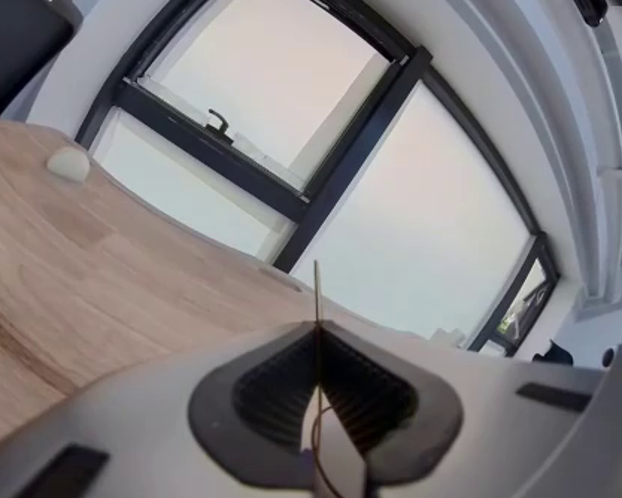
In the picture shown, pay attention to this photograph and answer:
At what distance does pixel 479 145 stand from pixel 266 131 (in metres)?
1.092

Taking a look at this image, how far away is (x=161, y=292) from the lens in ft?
0.795

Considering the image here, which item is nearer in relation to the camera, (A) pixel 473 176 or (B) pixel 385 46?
(B) pixel 385 46

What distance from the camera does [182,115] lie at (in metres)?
0.624

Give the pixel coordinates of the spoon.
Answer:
[316, 292]

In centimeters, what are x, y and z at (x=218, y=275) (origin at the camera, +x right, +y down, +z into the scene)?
(-15.5, 4.6, 36.6)

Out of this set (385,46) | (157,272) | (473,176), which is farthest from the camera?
(473,176)

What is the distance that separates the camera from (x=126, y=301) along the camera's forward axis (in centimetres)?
19.3

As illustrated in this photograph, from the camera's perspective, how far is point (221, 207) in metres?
0.787

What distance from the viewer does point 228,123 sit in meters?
0.705

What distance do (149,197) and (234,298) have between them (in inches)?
25.80

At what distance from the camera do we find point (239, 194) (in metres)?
0.783

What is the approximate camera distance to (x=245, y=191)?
75.6cm

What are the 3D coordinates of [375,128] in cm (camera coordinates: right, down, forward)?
(24.0, -44.0, 73.8)

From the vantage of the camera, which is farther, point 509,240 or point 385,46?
point 509,240

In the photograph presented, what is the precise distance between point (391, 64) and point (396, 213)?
654 millimetres

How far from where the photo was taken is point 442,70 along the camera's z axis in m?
0.726

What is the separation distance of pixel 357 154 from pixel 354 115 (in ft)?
0.579
